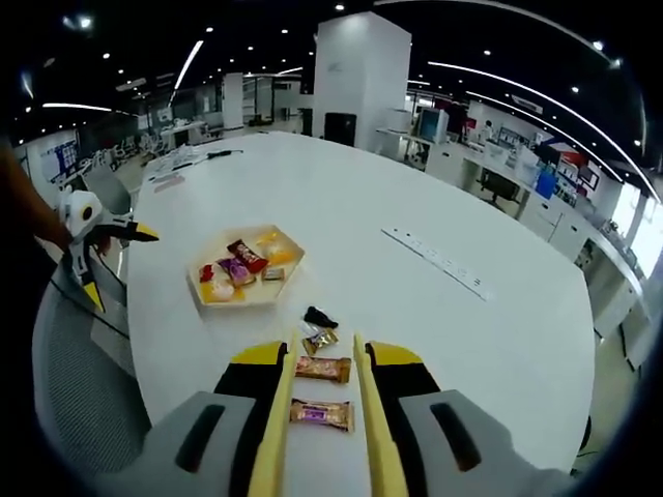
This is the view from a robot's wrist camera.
**Question:** From the camera's viewpoint, is the point at (357,113) closer in than the point at (256,139)?
1) No
2) Yes
**Answer:** 1)

**Question:** Depth to the point at (151,269), please.
1) 164mm
2) 356mm
**Answer:** 2)

**Question:** How far back from the lens is the point at (221,165)?
1) 1705mm
2) 896mm
3) 3244mm
**Answer:** 2)

